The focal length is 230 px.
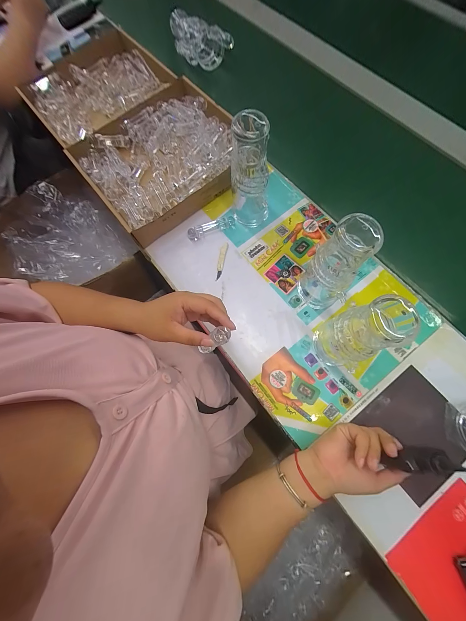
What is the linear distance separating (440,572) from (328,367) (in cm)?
30.1

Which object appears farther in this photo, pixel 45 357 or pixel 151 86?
pixel 151 86

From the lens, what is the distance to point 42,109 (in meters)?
0.542

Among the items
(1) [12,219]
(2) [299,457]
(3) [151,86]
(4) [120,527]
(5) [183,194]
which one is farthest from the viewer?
(1) [12,219]

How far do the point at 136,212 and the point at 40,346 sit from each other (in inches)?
12.95

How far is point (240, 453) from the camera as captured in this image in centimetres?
47.3

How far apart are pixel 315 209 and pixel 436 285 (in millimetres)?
355

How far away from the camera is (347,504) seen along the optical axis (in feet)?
1.105

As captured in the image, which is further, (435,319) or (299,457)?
(435,319)

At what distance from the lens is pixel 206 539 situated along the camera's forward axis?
275mm

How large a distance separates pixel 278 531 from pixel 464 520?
26.7 cm

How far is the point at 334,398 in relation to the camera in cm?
37.7

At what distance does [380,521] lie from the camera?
327mm

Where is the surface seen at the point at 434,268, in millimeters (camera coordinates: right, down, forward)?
(469, -97, 532)

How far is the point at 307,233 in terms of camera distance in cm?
45.6

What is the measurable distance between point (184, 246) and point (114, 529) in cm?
41.8

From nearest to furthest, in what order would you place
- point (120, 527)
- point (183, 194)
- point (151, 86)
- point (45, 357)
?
1. point (120, 527)
2. point (45, 357)
3. point (183, 194)
4. point (151, 86)

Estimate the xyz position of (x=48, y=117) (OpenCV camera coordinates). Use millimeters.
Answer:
(-439, -460, 554)

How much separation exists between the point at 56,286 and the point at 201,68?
67.0 centimetres

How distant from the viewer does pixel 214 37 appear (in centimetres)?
60.3

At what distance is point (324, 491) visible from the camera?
0.959 ft

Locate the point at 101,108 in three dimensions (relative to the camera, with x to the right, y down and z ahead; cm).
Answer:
(-31.8, -49.1, 56.3)
